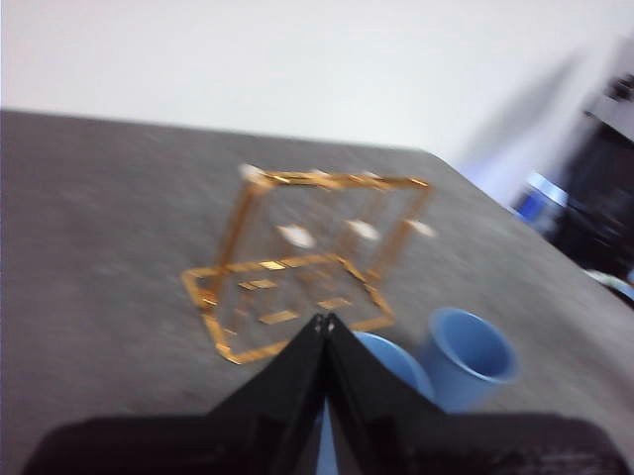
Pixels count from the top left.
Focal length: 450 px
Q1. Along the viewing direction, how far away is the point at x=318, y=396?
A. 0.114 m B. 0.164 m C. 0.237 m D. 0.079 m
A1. A

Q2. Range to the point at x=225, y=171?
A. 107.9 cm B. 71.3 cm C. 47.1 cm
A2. B

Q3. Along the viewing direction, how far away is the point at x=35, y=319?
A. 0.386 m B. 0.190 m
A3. A

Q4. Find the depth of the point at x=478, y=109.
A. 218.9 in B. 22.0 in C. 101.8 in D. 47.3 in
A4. D

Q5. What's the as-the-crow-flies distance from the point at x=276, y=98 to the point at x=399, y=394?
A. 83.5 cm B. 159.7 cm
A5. A

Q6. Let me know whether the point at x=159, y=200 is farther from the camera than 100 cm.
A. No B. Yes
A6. A

